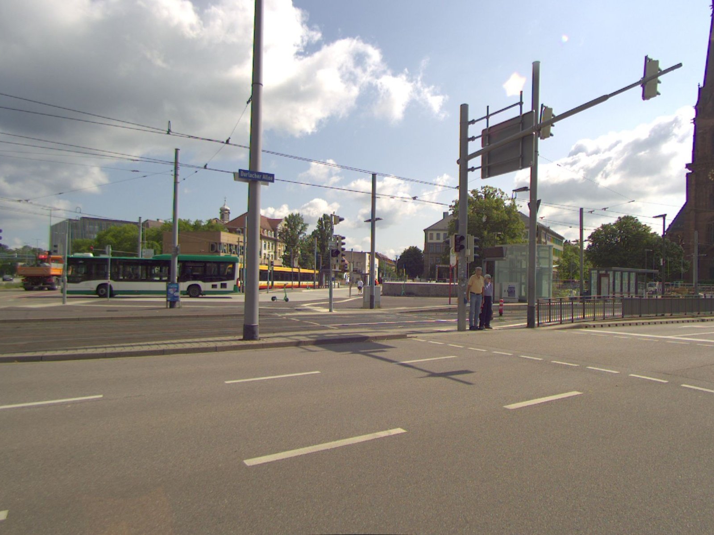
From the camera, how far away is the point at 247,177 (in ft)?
33.9

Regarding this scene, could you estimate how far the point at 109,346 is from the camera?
346 inches

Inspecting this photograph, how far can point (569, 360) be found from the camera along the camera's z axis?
768 cm

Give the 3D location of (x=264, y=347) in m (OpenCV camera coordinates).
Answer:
(-1.95, 1.63, 9.36)

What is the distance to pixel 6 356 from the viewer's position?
7.89 m

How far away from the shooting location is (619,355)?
26.8ft

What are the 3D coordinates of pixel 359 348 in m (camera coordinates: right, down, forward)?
(0.04, 1.62, 9.14)

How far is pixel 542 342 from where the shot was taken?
1021 cm

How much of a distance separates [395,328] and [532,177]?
24.0 ft

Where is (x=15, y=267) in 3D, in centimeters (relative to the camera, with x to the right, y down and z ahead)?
(-3042, 3, 3965)

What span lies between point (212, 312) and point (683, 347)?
51.2 ft

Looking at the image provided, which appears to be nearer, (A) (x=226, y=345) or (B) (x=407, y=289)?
(A) (x=226, y=345)

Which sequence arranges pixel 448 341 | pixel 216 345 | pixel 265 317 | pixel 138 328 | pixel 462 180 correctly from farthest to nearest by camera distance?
pixel 265 317 > pixel 462 180 > pixel 138 328 > pixel 448 341 > pixel 216 345

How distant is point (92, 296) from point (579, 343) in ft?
93.9

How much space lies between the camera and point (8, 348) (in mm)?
8231

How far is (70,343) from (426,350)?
8026 mm

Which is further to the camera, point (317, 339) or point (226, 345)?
point (317, 339)

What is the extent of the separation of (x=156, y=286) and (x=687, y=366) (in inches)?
1291

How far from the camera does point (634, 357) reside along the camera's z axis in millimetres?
8058

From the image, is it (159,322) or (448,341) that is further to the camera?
(159,322)

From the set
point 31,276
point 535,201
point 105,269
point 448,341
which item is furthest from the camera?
point 31,276

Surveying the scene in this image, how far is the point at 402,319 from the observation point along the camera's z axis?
17.3 m

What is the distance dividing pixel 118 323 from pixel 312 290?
1282 inches
